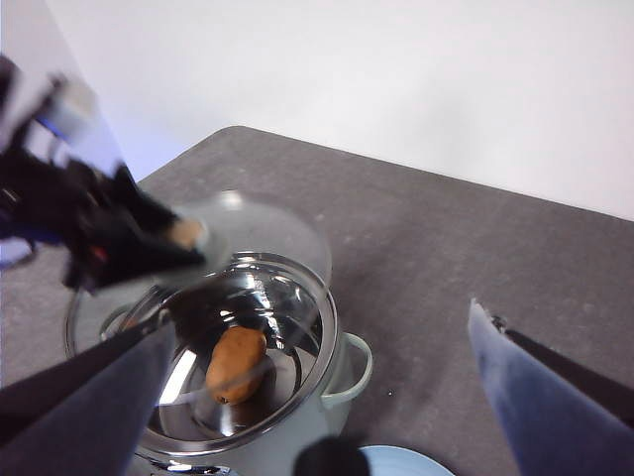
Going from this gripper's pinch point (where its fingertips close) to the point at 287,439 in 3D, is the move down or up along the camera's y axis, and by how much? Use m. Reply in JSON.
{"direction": "down", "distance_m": 0.155}

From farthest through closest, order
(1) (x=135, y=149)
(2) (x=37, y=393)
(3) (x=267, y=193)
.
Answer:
(1) (x=135, y=149), (3) (x=267, y=193), (2) (x=37, y=393)

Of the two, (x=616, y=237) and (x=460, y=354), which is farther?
(x=616, y=237)

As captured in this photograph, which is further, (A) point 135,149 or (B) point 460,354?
(A) point 135,149

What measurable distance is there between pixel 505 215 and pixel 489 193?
0.060 m

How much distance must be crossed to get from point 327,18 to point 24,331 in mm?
697

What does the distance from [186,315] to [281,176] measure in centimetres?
43.1

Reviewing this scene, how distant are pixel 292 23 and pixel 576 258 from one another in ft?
2.024

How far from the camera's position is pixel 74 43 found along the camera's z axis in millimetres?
1287

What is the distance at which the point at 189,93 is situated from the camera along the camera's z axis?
3.688 ft

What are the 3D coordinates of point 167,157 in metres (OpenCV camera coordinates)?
(-0.487, -0.247, 1.389)

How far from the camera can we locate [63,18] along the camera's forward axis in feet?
4.057

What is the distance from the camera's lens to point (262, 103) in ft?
3.271

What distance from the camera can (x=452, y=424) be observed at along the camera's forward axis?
48.4 cm

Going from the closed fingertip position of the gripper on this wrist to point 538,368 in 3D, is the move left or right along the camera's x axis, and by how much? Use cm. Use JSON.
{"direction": "right", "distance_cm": 4.7}

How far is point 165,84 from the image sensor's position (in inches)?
45.58

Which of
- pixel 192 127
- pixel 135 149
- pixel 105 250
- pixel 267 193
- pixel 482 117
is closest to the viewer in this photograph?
pixel 105 250

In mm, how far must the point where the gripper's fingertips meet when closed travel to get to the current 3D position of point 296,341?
428

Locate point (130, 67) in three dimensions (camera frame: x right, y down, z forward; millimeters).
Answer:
(-522, -452, 1203)

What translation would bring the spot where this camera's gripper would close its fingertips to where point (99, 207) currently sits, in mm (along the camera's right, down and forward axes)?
(-176, -49, 217)

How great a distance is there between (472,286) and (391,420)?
22.5 cm

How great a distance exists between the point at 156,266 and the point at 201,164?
0.629 metres

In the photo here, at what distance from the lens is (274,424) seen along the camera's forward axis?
38.0 cm

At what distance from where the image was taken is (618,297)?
1.878 feet

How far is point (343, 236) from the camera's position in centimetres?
73.6

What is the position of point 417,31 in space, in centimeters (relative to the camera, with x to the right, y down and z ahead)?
(14.3, -31.7, 69.2)
